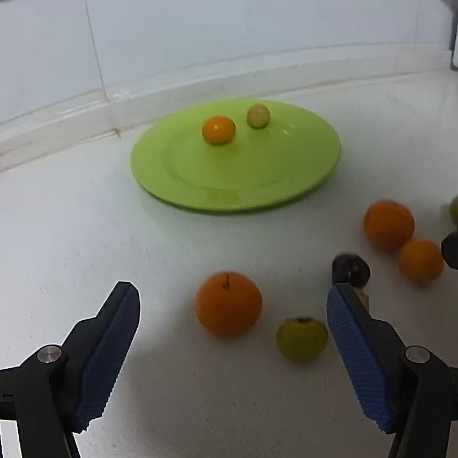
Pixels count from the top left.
Is the larger orange located at [226, 300] small enough across to fit a 9 cm opening? -> yes
depth check: the lime-green plastic plate vs the green fruit located at [302, 340], which is farther
Tell me briefly. -> The lime-green plastic plate.
The small yellow fruit located at [257, 116] is how far from the camera? Tell me briefly. -> Around 38.6 cm.
